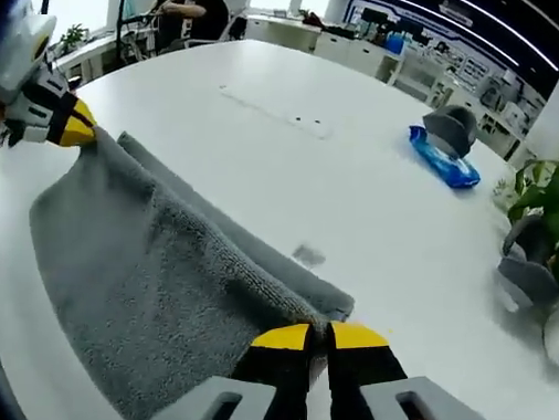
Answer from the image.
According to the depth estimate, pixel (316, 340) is 0.104 meters from the camera.
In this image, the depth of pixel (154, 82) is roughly 0.446 meters.
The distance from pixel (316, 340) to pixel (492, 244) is 0.349 meters.
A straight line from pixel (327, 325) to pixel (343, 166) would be 0.242 meters long.
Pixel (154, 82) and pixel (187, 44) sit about 1.588 meters from each other.
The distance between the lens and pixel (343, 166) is 0.305 meters.
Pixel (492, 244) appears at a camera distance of 0.253 meters.
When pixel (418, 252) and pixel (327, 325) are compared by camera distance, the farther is pixel (418, 252).
